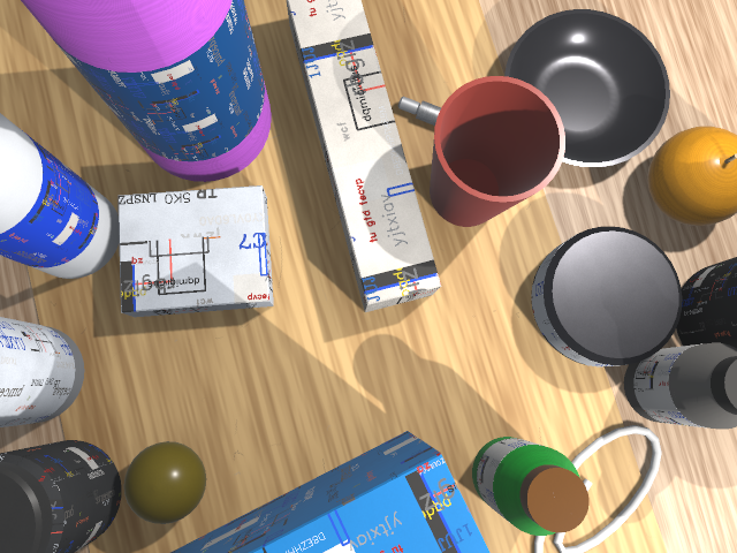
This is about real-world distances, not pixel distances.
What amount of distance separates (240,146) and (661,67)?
0.911ft

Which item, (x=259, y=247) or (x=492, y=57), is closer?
(x=259, y=247)

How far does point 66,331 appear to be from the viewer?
420 mm

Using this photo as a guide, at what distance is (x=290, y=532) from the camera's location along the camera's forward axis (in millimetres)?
272

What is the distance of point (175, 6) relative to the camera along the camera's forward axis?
10.03 inches

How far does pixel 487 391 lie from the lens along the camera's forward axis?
0.425 meters

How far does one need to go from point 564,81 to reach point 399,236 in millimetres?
170

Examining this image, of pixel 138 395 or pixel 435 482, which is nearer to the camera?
pixel 435 482

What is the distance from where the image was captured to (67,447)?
1.224ft

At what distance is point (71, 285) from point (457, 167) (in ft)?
0.849

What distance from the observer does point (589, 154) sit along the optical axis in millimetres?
441

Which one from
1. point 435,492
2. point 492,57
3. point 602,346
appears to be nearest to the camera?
point 435,492

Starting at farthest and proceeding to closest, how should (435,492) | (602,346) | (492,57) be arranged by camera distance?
(492,57), (602,346), (435,492)

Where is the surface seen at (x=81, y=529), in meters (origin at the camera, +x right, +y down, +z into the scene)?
(-0.146, 0.128, 0.341)

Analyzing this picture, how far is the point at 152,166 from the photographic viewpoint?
44.0cm

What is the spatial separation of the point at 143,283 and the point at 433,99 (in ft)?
0.735

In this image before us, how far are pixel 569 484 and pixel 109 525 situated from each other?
0.268 metres

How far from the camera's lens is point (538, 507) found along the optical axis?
320 mm

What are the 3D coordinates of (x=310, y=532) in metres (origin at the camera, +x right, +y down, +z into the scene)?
(-0.024, 0.104, 0.272)

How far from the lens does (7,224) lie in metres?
0.308

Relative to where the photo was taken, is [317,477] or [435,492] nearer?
[435,492]

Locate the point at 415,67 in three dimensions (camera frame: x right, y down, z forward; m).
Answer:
(0.032, -0.142, 0.458)

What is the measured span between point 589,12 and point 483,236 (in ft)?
0.540
